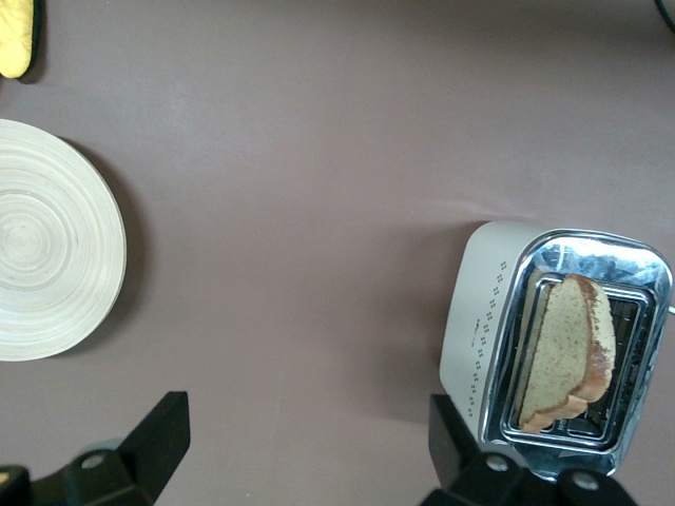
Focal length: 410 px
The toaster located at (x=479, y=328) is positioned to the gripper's right.
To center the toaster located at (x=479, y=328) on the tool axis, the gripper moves 0.163 metres right and 0.051 metres down.
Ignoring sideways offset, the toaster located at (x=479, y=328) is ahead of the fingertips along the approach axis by 0.268 metres.
